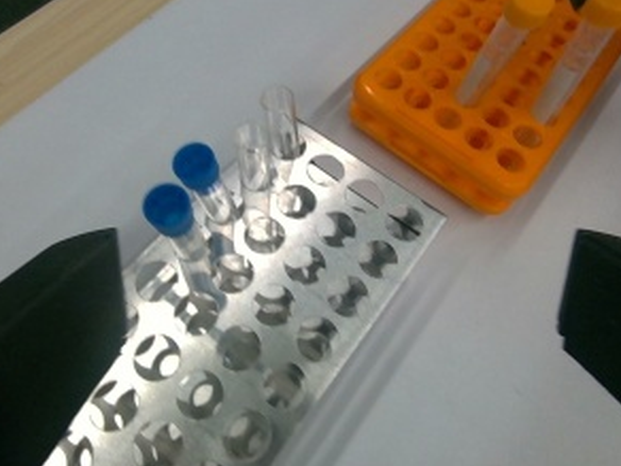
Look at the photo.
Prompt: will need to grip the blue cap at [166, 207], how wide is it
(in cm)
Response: 1.6 cm

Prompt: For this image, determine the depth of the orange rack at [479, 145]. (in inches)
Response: 11.3 in

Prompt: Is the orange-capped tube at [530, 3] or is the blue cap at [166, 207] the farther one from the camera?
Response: The orange-capped tube

